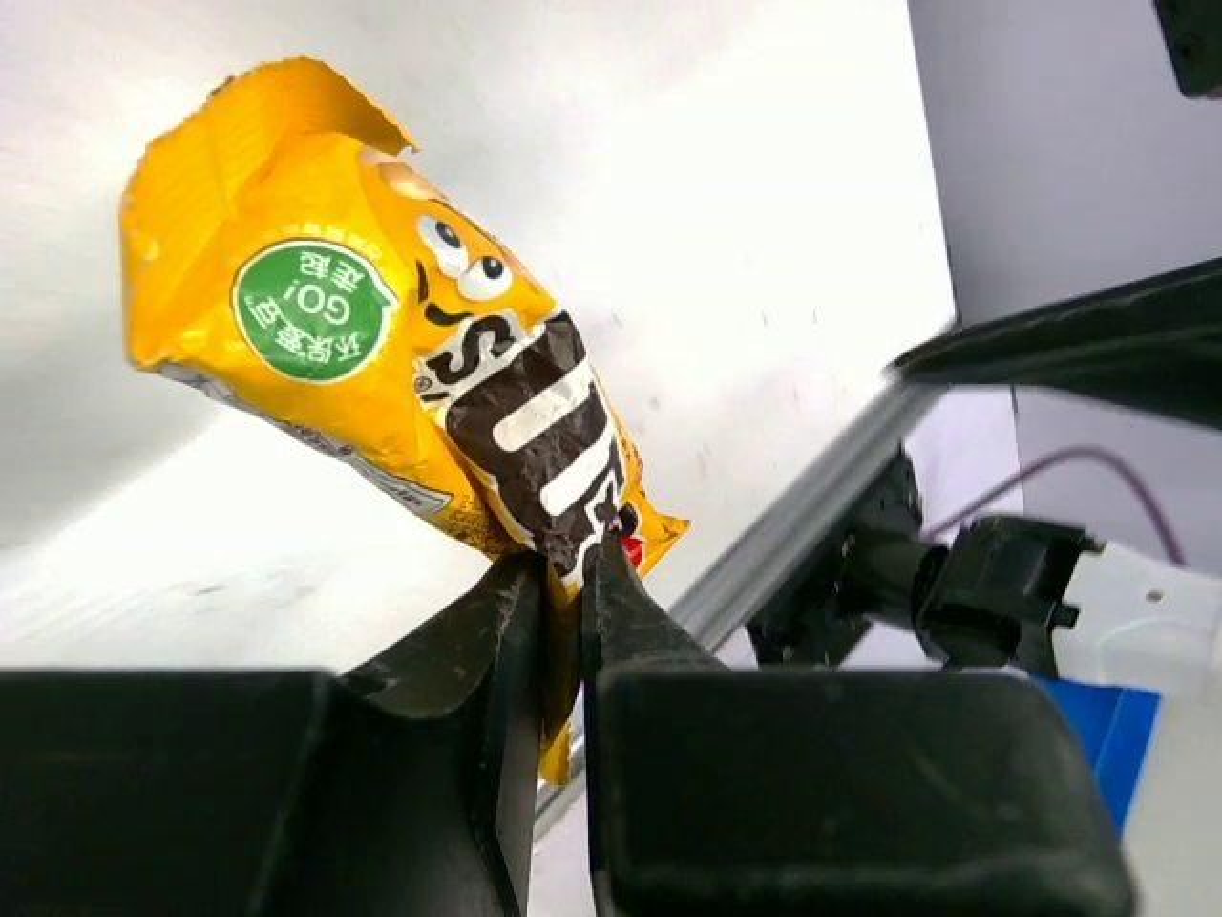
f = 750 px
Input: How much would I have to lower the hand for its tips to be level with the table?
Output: I'd estimate 16.0 cm.
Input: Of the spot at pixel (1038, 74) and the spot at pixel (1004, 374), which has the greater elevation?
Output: It's the spot at pixel (1004, 374).
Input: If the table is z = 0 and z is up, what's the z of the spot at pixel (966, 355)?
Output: It's 21.9 cm up.
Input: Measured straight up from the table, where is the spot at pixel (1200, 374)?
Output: Its height is 24.7 cm.
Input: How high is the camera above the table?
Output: It's 27.3 cm up.
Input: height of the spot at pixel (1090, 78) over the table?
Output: It's 8.9 cm up.
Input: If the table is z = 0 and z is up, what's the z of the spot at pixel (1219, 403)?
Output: It's 24.8 cm up.
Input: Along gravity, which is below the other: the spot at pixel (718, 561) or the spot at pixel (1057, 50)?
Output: The spot at pixel (718, 561) is lower.
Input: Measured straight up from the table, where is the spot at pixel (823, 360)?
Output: It's 0.0 cm up.
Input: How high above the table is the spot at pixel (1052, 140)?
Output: Its height is 6.2 cm.
